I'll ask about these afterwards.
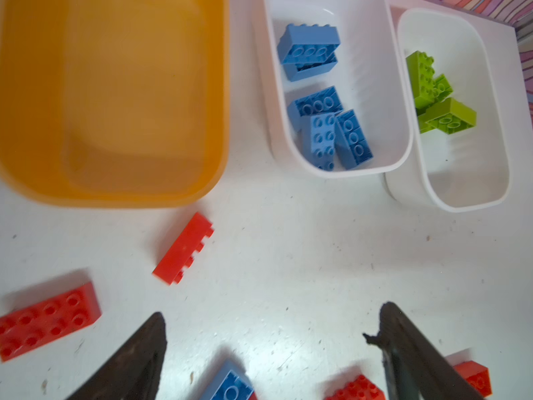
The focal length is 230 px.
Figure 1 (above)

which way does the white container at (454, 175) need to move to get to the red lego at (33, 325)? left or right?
left
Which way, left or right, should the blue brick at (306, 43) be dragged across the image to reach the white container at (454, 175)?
right
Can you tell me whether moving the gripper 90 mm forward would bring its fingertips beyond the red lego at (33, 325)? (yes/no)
Yes
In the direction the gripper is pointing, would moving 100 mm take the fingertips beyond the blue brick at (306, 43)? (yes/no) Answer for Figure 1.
No
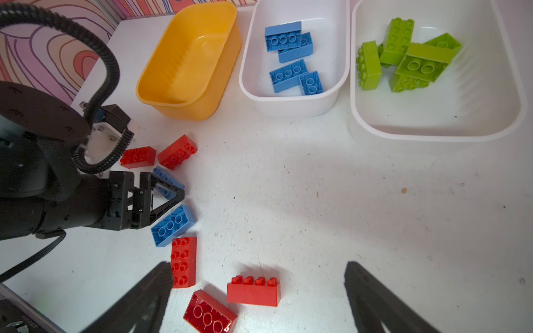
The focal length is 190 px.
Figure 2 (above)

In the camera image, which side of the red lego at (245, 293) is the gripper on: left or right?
right
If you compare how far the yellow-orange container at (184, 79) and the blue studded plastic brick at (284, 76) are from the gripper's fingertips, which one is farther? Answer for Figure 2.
yellow-orange container
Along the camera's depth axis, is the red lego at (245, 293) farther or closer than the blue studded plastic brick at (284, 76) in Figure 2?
closer
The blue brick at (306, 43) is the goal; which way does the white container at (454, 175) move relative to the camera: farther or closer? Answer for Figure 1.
closer
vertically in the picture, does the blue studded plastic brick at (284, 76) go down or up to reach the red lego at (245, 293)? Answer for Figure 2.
down
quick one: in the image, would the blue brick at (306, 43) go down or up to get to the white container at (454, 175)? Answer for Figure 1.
down
